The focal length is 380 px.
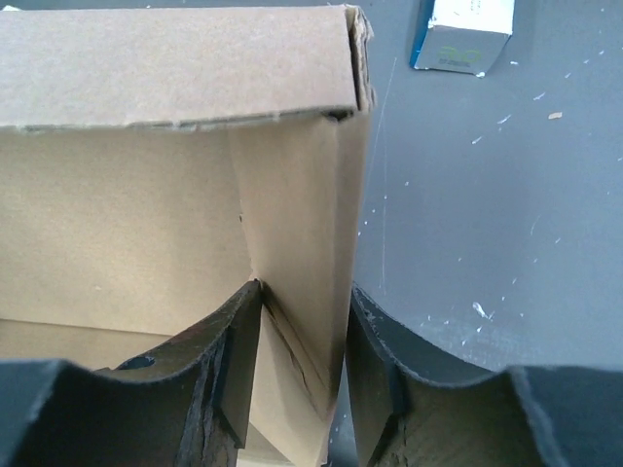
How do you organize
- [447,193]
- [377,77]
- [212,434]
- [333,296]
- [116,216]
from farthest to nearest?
[377,77] → [447,193] → [116,216] → [333,296] → [212,434]

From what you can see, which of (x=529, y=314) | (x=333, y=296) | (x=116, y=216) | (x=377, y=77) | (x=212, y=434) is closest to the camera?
(x=212, y=434)

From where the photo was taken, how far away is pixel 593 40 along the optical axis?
245 mm

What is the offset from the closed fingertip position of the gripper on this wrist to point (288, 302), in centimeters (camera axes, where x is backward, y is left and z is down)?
(1.4, 0.4, 0.3)

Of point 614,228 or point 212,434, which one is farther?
point 614,228

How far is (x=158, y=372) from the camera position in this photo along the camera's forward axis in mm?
67

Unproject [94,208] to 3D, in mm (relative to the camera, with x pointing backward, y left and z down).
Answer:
(-171, 98, -13)

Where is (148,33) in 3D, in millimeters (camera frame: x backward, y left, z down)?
(-105, 45, -57)

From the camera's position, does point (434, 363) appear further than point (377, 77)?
No

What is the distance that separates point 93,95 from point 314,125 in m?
0.056

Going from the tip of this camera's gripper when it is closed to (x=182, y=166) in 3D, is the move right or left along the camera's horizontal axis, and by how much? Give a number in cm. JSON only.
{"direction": "left", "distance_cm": 4.8}

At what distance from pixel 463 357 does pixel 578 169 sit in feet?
0.436

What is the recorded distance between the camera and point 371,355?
0.085 metres

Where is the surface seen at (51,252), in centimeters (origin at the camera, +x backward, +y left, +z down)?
(-19.1, 13.2, 0.8)

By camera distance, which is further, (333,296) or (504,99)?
(504,99)

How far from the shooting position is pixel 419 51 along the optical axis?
241 mm

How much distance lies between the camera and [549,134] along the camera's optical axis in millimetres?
235

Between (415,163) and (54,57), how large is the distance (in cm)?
19.5

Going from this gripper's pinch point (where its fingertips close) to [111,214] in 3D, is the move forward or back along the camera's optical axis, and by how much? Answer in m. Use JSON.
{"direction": "forward", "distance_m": 0.024}

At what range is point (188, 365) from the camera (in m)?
0.070

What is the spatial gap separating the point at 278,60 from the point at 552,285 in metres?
0.202

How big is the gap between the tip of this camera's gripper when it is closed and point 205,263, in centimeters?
6.3

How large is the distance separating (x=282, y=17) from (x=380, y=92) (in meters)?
0.166

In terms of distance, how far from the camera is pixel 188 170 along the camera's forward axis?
6.07 inches

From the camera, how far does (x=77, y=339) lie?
232 millimetres

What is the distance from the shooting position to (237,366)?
9.4 centimetres
